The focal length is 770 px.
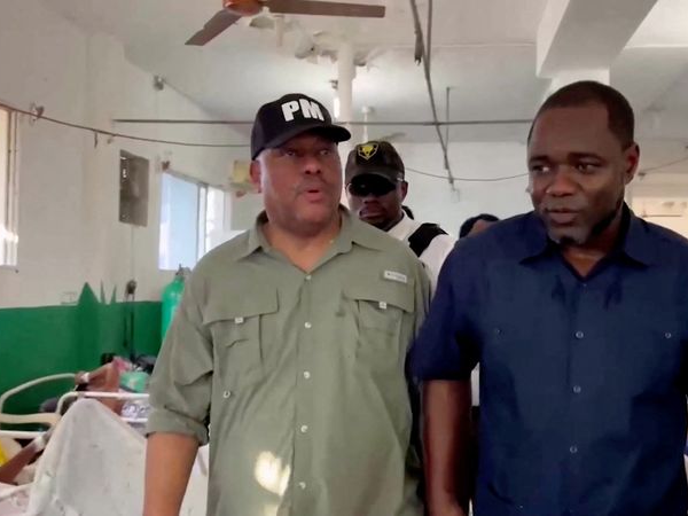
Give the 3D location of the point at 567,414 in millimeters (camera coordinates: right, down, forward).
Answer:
(353, 248, 1203)

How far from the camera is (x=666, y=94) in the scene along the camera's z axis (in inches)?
312

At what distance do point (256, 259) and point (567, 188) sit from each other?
0.65 meters

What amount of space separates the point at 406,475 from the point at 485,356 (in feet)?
1.11

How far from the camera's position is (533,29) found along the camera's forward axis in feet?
19.1

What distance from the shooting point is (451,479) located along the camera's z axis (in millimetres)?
1346

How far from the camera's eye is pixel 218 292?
154 centimetres

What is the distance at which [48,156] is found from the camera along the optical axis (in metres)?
5.56

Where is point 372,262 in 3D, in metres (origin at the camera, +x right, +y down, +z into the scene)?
(0.06, 0.01, 1.55)

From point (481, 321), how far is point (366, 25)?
4.79 meters

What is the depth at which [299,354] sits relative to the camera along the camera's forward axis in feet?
4.86

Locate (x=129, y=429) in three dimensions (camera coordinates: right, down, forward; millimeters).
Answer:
(-716, 571, 2579)

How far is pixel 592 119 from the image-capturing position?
1223mm

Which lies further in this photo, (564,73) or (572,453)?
(564,73)

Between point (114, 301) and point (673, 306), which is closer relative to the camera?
point (673, 306)

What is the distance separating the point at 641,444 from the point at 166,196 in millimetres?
7761

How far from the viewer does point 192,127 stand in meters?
8.57

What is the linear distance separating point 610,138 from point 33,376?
497cm

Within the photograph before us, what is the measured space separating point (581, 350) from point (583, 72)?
185 inches

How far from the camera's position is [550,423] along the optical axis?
1209 mm

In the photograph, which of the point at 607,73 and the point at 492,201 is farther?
the point at 492,201

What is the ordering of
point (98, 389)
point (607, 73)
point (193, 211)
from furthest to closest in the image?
point (193, 211)
point (607, 73)
point (98, 389)

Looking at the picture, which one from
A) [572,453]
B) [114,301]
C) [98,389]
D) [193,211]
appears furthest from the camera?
[193,211]
